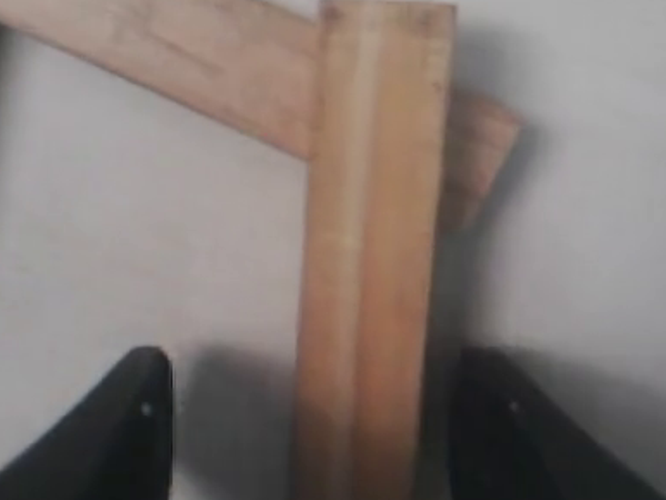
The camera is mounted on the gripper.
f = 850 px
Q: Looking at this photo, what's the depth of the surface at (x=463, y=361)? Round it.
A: ~12 centimetres
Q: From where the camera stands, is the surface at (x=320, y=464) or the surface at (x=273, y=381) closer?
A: the surface at (x=320, y=464)
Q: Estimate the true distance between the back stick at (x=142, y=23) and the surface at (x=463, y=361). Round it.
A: ~7 centimetres
